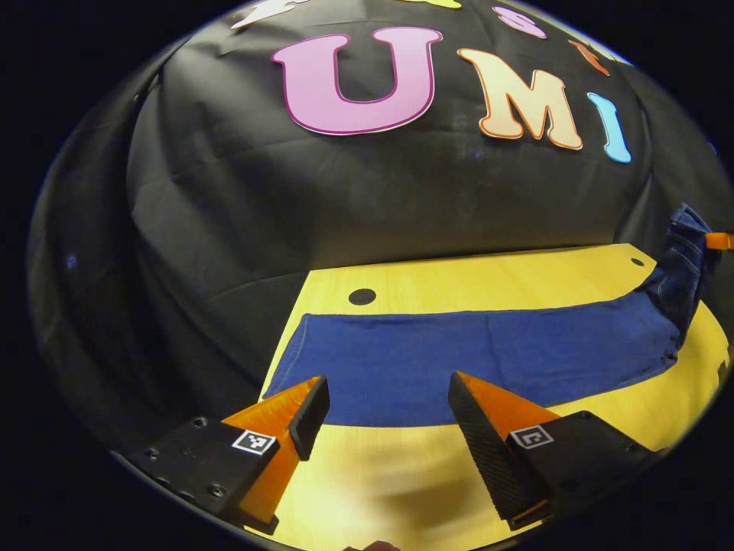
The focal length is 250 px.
Question: So how far away from us is the spot at column 518, row 326 in this picture?
Answer: Roughly 324 millimetres.

Question: Judging by depth only, is the spot at column 507, row 193 nearer to the viewer than the spot at column 353, row 262? True or false?
Answer: True.

Question: farther from camera: the spot at column 562, row 411 than the spot at column 336, row 128? True or false?
Answer: False.

Question: How far from the camera would you say the spot at column 221, row 227 is?
Answer: Close to 479 millimetres.

Question: Checking: how far is the spot at column 281, row 343 from my camera right now?
Answer: I'd say 392 millimetres.

Question: What distance separates the spot at column 507, row 193 from the spot at column 221, row 227?
Answer: Looks like 632 millimetres.

Question: I need the actual distance from the spot at column 281, row 343 to the spot at column 518, row 326, not the on-screen one.
Answer: roughly 395 millimetres

